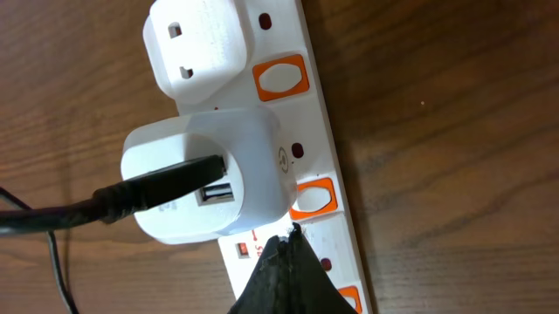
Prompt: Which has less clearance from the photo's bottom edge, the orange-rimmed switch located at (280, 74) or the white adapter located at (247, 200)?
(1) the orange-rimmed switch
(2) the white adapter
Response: (2) the white adapter

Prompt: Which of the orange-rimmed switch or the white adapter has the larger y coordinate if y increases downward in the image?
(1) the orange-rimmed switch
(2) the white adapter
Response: (2) the white adapter

